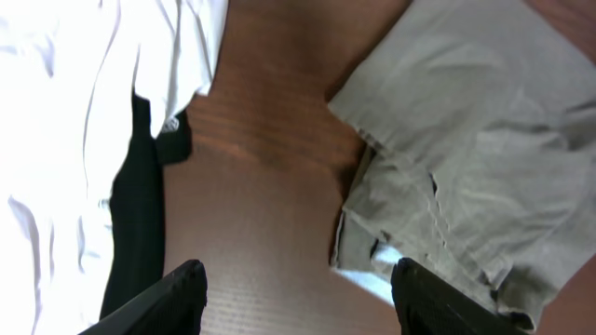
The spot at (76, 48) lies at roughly 25 centimeters from the camera.
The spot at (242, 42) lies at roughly 29 centimeters from the camera.
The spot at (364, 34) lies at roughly 31 centimeters from the camera.
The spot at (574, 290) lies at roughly 31 centimeters from the camera.
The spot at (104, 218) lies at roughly 26 centimeters from the camera.
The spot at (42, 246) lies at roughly 24 centimeters from the camera.
